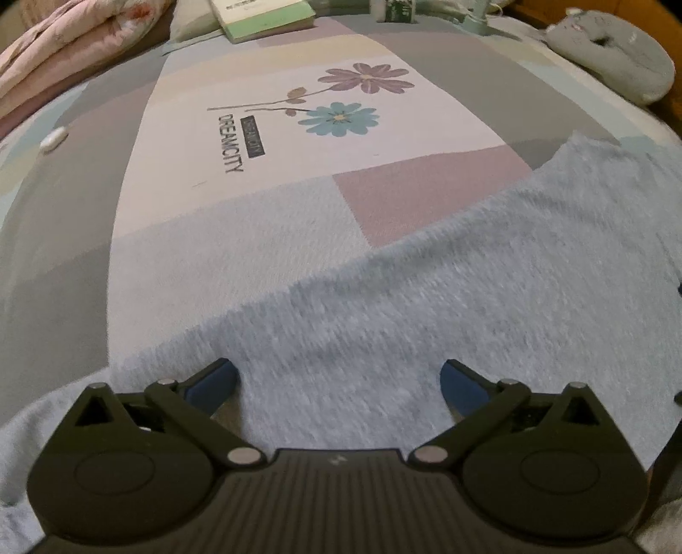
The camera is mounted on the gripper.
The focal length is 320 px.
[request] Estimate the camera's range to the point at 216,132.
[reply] About 26.2 centimetres from the camera.
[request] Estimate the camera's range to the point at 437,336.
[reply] About 15.2 centimetres from the camera.
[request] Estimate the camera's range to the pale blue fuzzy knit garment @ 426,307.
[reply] About 16.0 centimetres from the camera.
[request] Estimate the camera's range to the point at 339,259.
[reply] About 18.5 centimetres from the camera.
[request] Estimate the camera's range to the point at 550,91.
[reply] About 33.0 centimetres from the camera.
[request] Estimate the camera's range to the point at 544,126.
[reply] About 27.0 centimetres from the camera.
